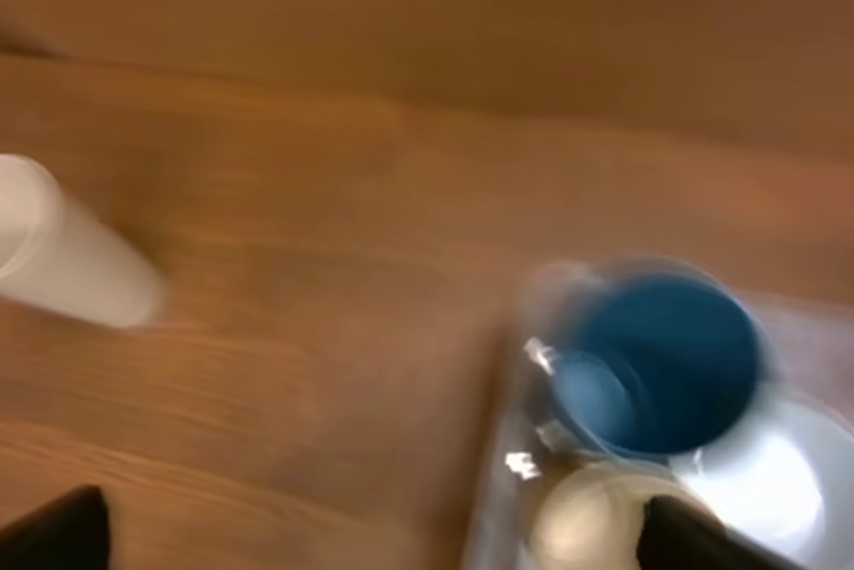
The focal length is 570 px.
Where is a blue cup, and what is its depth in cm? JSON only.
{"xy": [659, 356], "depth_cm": 28.1}
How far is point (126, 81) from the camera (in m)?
0.573
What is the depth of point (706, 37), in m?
0.408
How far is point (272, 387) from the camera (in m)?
0.474
